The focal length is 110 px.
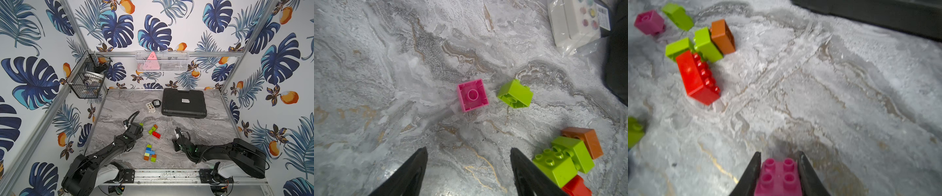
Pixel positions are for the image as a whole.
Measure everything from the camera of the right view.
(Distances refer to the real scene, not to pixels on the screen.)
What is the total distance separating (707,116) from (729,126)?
34mm

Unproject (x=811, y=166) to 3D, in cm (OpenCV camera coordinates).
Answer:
(2.1, 4.5, 7.5)

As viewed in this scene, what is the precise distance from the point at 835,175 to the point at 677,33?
12.80 inches

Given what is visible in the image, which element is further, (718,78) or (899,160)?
(718,78)

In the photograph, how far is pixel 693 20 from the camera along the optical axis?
220 mm

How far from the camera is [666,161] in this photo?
0.401 feet

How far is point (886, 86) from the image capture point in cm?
13.1

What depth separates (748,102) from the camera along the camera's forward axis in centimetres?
14.0

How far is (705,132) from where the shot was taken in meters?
0.13

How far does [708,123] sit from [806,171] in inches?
4.85

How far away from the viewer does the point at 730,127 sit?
130 millimetres

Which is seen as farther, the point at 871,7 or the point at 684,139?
the point at 871,7

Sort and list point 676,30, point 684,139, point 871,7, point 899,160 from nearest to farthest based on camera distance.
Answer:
point 899,160 < point 684,139 < point 871,7 < point 676,30

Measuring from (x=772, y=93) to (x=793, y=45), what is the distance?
0.264ft

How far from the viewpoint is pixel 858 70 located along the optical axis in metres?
0.14

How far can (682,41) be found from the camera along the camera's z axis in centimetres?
15.1

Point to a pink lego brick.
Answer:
[779,176]

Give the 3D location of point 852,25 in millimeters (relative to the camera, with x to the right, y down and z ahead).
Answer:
(115, -104, 173)
